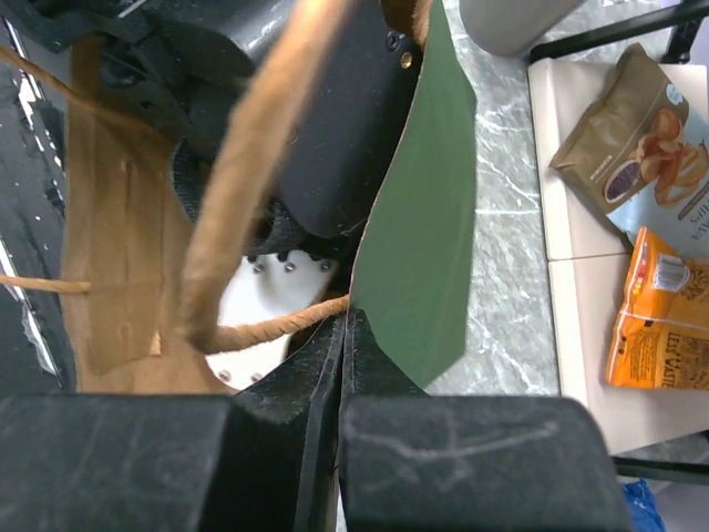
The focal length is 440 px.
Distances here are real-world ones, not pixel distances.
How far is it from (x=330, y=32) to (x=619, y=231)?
0.524 meters

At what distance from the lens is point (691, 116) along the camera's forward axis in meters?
0.495

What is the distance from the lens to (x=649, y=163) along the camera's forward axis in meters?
0.473

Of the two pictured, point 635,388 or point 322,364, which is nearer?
point 322,364

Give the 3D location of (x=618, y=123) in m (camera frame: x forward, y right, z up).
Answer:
(0.475, 0.281, 0.154)

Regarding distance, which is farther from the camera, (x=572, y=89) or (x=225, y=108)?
(x=572, y=89)

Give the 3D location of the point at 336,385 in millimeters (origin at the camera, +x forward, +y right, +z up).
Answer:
(87, -5, -24)

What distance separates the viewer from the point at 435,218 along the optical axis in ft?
0.555

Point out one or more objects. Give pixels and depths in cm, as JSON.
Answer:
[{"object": "green paper bag", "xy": [427, 211], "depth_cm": 16.1}]

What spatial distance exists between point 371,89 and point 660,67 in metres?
0.596

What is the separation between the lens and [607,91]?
0.491 m

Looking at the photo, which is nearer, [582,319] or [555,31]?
[582,319]

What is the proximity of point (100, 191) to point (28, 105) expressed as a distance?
0.271 metres

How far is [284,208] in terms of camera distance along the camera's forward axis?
11.1 cm

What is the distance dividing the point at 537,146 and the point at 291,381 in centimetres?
49.9

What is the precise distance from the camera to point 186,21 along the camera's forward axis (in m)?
0.096

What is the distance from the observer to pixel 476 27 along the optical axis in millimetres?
481

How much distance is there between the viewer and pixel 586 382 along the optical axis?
0.485 metres
